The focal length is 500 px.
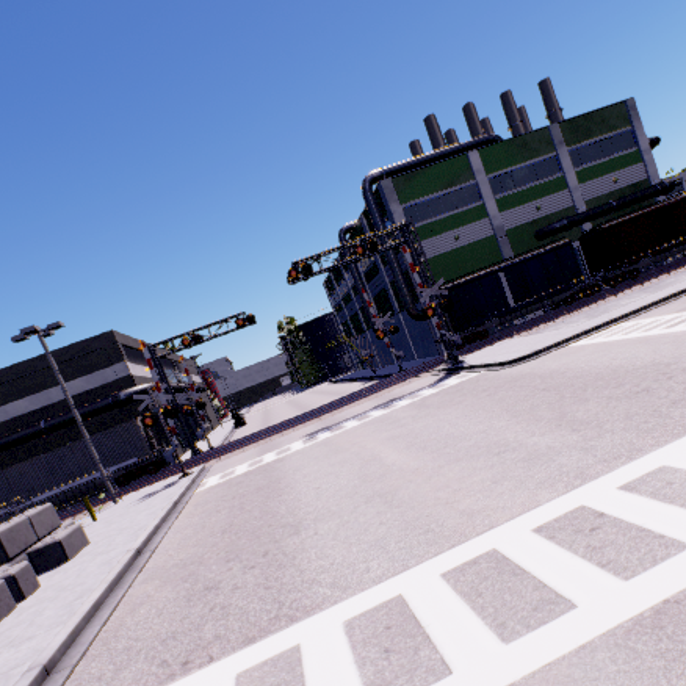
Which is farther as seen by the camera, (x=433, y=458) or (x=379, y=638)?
(x=433, y=458)

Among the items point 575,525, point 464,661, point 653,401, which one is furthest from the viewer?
point 653,401

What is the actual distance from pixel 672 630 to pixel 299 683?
3707 mm

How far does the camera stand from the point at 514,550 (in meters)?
6.10

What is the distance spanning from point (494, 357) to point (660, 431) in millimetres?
17832

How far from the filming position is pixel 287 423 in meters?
35.2

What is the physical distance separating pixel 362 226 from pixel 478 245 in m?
12.6

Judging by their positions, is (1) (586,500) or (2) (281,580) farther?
(2) (281,580)

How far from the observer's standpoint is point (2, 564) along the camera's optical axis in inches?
575

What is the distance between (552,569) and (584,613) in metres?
0.94

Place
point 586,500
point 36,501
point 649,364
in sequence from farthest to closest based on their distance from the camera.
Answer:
point 36,501, point 649,364, point 586,500

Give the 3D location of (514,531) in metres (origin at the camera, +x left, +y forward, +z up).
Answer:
(-2.40, 6.61, -2.65)

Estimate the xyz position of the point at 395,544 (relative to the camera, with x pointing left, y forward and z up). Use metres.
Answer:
(-0.86, 7.77, -3.29)

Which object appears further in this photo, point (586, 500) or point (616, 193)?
point (616, 193)

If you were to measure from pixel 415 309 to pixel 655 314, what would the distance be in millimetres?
22726

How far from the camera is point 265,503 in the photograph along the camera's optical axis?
14275 mm

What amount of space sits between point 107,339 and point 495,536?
36891 mm

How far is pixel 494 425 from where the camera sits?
511 inches

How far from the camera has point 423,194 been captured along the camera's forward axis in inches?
1688

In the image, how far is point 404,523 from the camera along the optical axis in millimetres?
8485

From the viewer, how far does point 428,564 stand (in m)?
6.64

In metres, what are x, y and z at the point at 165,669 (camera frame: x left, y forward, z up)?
(2.47, 6.58, -4.55)

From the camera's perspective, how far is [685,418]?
8261 mm
